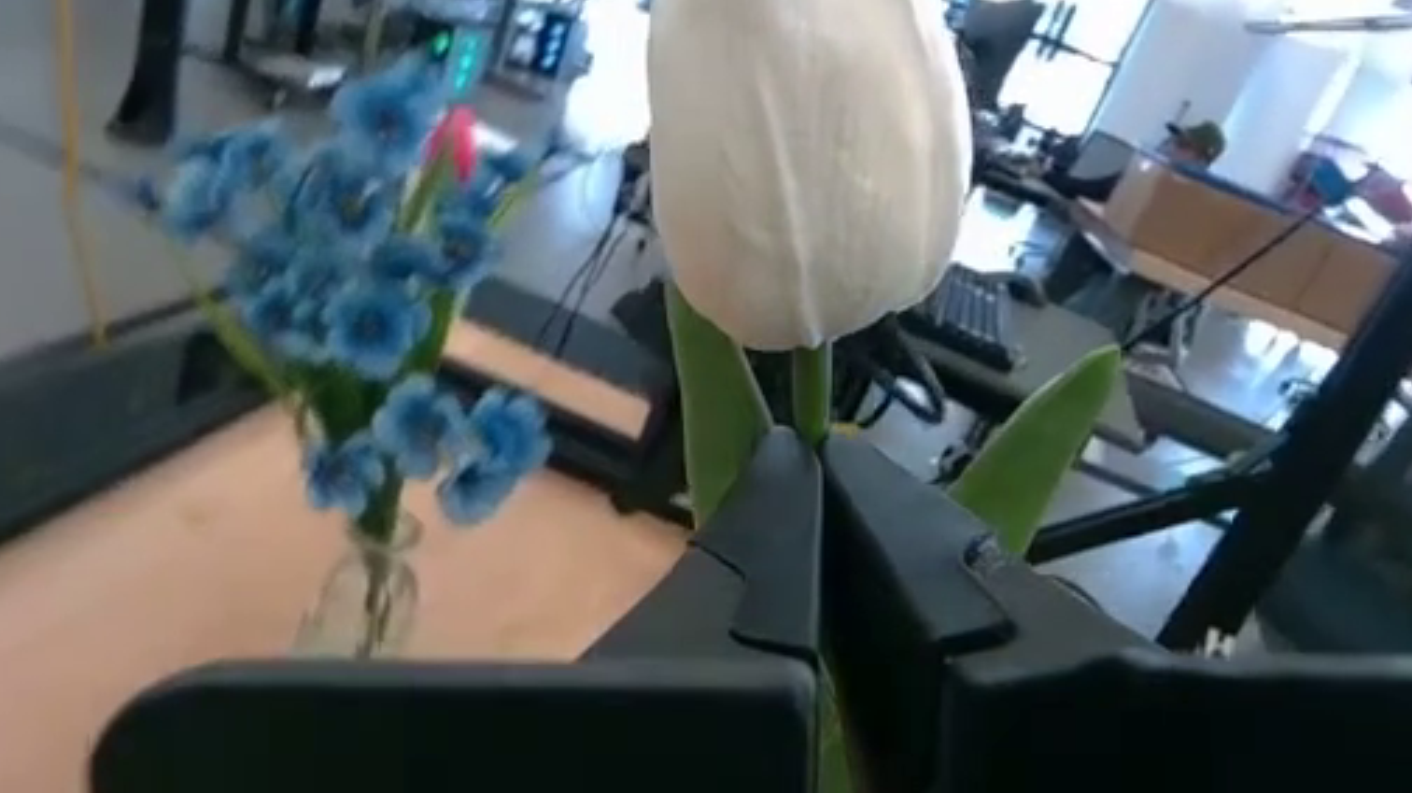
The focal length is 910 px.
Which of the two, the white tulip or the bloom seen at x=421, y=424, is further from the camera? bloom
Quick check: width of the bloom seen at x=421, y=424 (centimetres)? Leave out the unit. 2.7
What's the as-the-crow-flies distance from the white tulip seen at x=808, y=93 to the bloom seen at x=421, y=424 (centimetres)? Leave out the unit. 25.3
